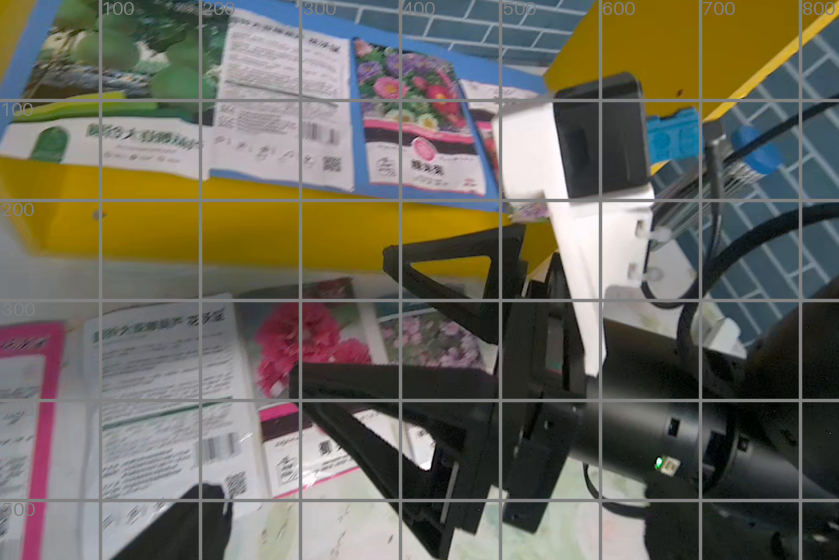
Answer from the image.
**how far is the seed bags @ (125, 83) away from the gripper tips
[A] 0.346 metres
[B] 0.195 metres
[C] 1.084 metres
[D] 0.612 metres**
[A]

